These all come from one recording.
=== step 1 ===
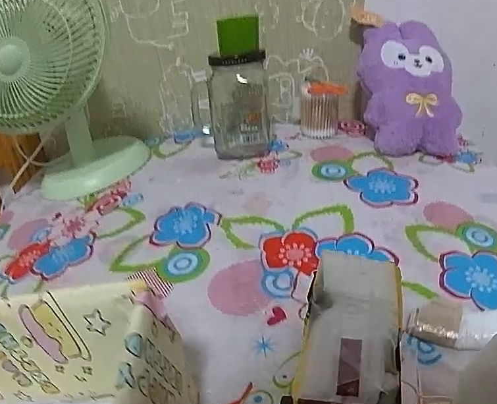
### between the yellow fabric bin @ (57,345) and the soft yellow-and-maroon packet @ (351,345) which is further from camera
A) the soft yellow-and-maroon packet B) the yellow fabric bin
B

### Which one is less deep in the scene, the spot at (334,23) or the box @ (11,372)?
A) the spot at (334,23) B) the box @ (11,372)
B

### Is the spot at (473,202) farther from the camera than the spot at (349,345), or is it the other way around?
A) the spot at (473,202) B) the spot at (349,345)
A

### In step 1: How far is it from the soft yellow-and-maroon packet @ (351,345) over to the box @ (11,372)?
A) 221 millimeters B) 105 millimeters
A

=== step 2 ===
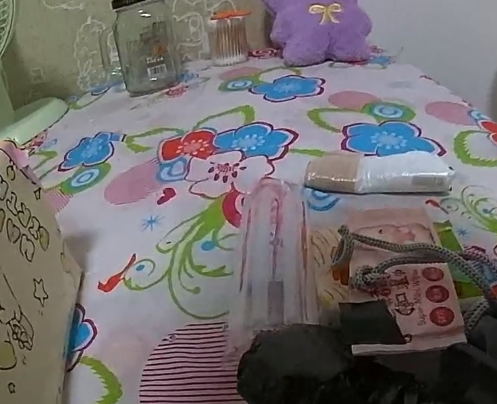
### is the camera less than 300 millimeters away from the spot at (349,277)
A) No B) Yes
B

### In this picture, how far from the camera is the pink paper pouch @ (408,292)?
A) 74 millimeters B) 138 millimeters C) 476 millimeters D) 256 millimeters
B

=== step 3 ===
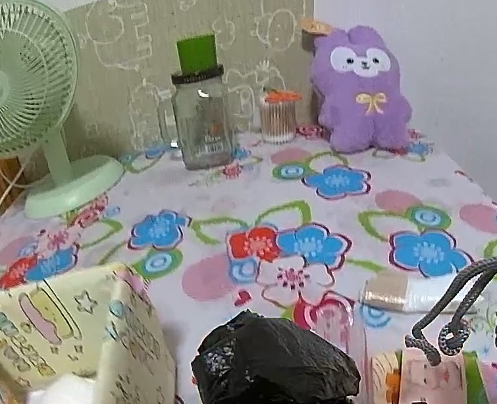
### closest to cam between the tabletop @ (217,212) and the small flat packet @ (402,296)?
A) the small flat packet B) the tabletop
A

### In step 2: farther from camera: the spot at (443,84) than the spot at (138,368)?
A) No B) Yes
B

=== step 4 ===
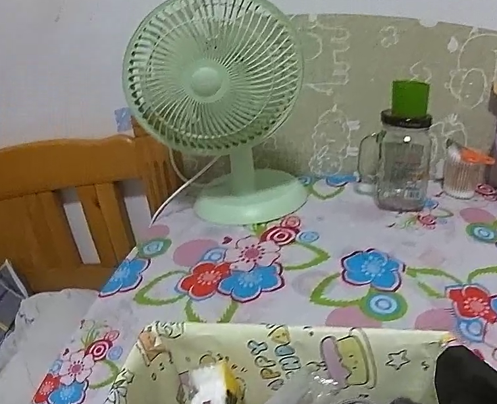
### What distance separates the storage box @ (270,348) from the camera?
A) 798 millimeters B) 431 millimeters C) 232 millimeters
C

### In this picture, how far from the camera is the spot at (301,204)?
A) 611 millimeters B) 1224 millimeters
A

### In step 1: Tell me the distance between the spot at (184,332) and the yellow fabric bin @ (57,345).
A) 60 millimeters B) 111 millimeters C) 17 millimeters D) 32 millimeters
B

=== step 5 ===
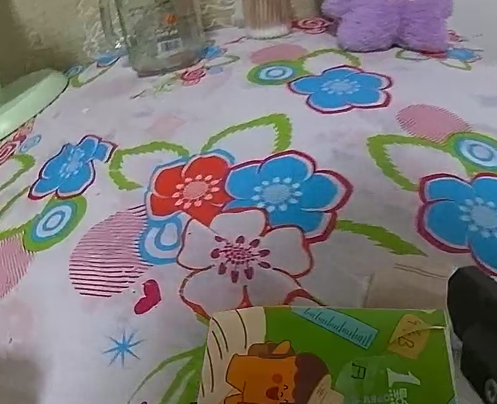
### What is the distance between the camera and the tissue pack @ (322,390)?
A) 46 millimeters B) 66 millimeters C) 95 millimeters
C

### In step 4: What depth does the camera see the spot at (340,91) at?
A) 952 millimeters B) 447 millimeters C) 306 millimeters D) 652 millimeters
D

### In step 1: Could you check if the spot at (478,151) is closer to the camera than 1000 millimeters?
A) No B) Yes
B

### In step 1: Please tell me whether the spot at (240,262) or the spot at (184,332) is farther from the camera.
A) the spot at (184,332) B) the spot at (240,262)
B

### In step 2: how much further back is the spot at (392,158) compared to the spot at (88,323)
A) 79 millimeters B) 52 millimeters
B

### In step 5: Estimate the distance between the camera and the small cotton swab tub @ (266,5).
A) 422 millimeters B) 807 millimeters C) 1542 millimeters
A

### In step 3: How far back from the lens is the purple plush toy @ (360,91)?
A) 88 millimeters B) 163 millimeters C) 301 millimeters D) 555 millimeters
D

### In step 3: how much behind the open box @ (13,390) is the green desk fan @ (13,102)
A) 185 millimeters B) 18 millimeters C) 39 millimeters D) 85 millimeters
A

